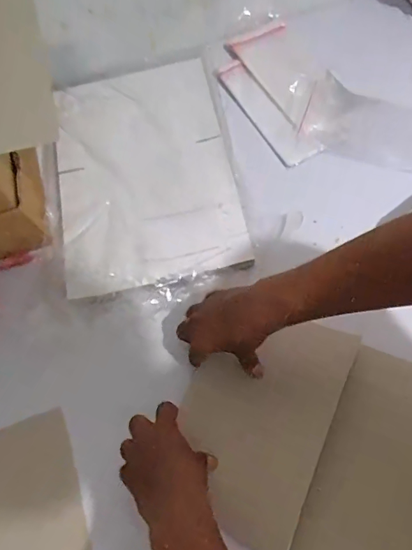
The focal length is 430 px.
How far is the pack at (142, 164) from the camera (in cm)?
59.4
